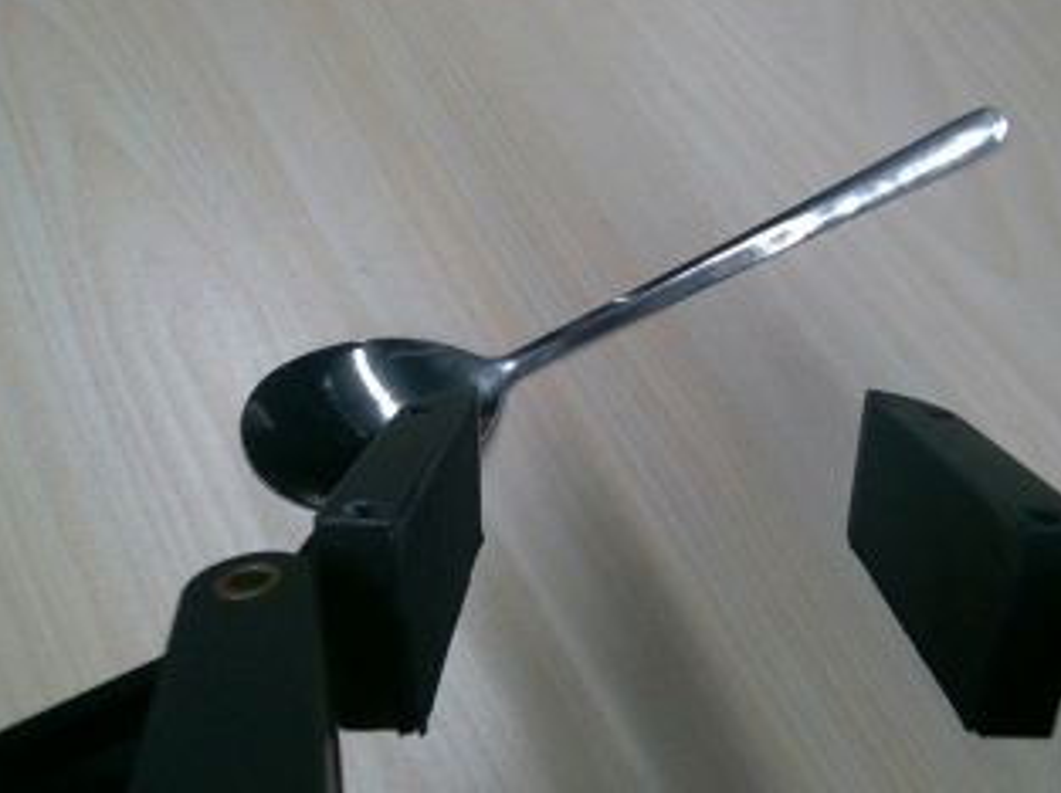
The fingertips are 1.8 inches off the tabletop.
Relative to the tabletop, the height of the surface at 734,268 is 0.0 inches.
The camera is 6.1 inches above the tabletop.
